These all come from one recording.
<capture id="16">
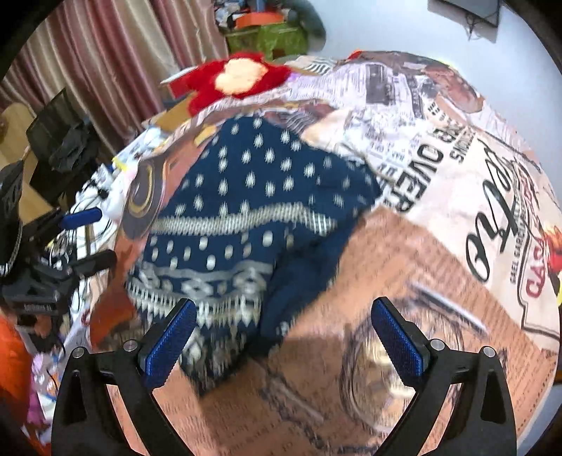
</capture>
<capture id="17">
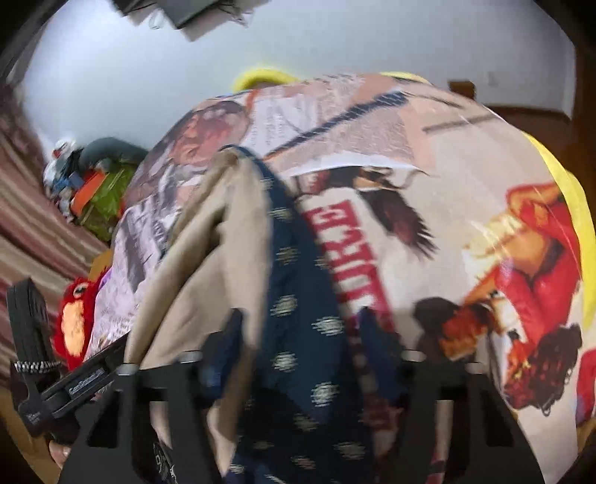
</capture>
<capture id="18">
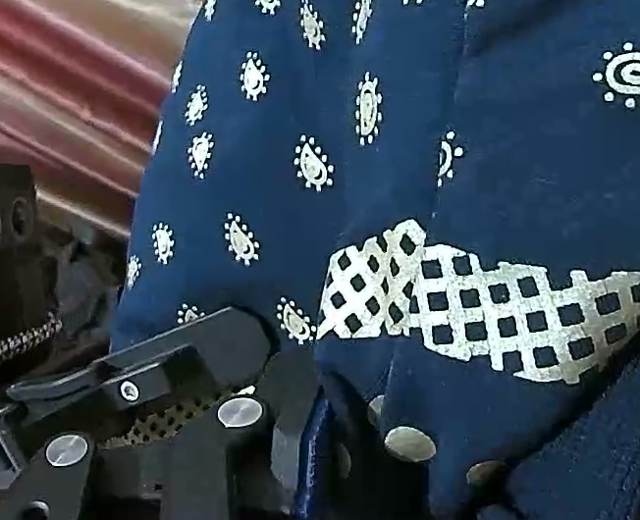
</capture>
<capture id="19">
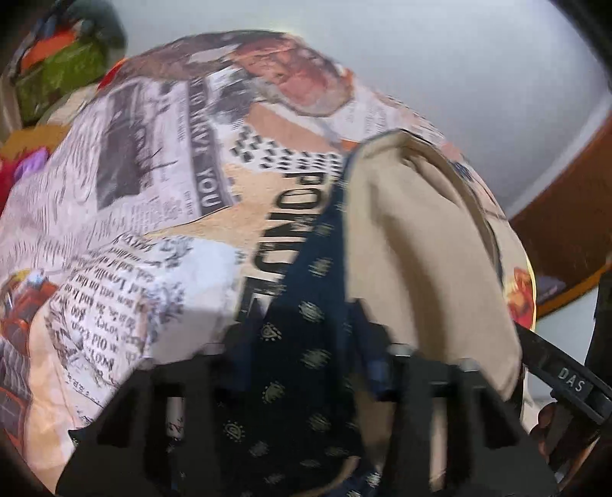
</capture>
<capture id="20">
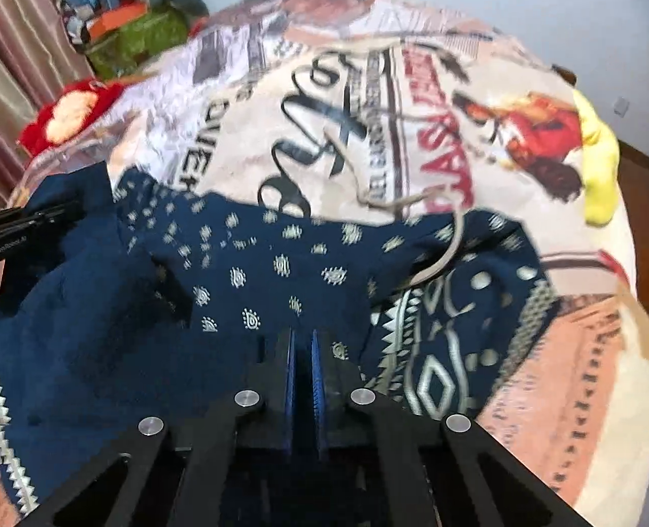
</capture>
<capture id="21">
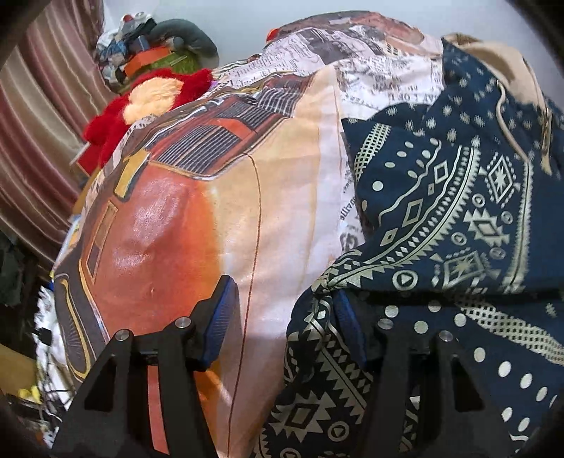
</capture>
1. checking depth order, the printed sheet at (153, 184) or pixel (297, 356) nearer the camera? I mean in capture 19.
pixel (297, 356)
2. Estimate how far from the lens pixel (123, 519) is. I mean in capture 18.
3.2 inches
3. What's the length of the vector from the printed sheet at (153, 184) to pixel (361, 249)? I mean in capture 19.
7.5 inches
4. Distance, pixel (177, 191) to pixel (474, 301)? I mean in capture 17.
16.0 inches
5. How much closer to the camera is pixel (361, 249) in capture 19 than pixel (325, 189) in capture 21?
1.2 inches
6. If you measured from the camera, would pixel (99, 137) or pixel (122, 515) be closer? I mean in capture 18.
pixel (122, 515)
